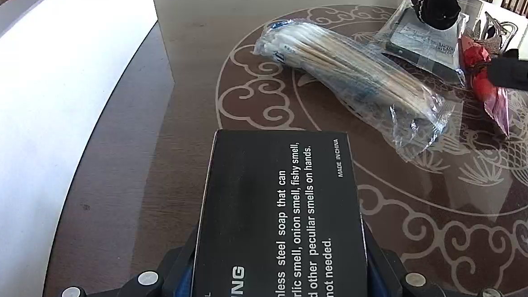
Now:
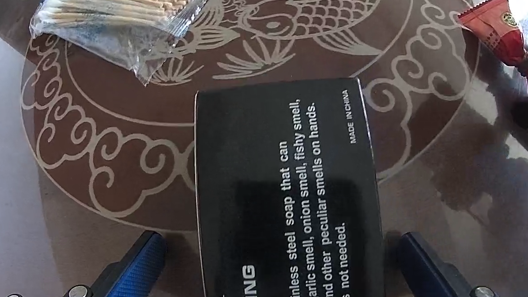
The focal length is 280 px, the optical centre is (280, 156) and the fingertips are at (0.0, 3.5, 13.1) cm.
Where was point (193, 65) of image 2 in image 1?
[442, 162]
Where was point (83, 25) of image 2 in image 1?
[346, 79]
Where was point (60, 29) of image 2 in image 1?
[313, 67]
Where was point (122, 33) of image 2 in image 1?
[382, 107]
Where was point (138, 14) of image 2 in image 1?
[409, 100]
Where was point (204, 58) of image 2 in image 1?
[449, 159]
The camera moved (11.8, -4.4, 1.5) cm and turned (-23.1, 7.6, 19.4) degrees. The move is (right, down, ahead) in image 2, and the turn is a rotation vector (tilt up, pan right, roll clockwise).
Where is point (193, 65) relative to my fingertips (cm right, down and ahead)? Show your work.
In image 1: (442, 162)
Lens distortion: too large to triangulate
Depth ~ 14.2 cm
Right of the camera ~ -4.7 cm
Down from the camera ~ -4.9 cm
Offset = (right, down, depth) - fingertips = (-4.7, -4.9, 14.2) - (0.0, 3.5, 13.1) = (-4.7, -8.4, 1.1) cm
Would closing now pinch that exact spot? no
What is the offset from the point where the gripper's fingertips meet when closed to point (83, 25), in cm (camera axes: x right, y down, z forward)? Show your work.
In image 1: (346, 79)
Lens distortion: too large to triangulate
Depth ~ 13.4 cm
Right of the camera ~ -12.8 cm
Down from the camera ~ -8.5 cm
Offset = (right, down, depth) - fingertips = (-12.8, -8.5, 13.4) - (0.0, 3.5, 13.1) = (-12.8, -12.0, 0.3) cm
Would closing now pinch that exact spot? no
